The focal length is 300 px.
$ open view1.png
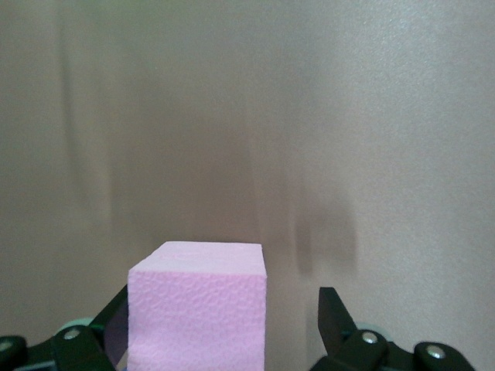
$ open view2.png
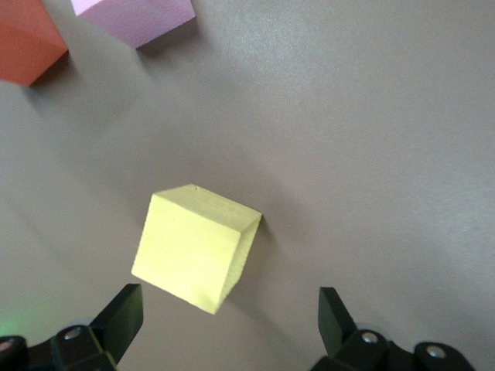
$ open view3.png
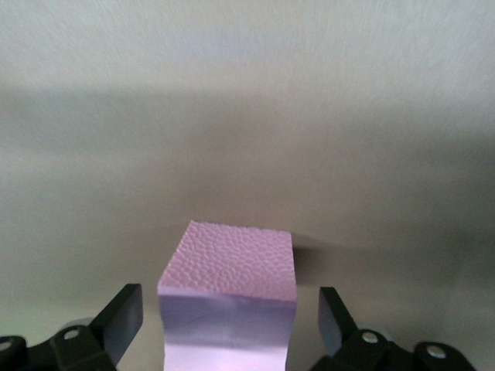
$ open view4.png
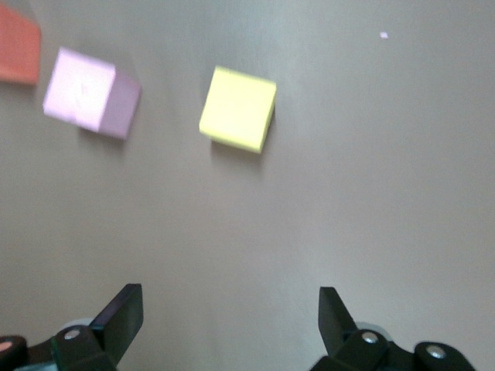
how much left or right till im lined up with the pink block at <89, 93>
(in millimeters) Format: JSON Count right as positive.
{"right_mm": -146}
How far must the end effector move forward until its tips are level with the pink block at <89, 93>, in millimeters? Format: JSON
{"answer_mm": 138}
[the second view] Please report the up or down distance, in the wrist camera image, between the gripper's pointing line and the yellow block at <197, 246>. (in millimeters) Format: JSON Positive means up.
{"up_mm": 25}
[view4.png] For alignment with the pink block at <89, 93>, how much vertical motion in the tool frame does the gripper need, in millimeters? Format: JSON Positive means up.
{"up_mm": 144}
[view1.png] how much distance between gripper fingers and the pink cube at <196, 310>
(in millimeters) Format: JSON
{"answer_mm": 43}
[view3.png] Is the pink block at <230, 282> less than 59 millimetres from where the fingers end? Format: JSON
{"answer": true}
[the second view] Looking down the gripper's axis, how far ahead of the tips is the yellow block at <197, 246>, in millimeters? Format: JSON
{"answer_mm": 24}
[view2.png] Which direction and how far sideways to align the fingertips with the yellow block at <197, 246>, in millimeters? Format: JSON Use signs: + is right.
{"right_mm": -22}
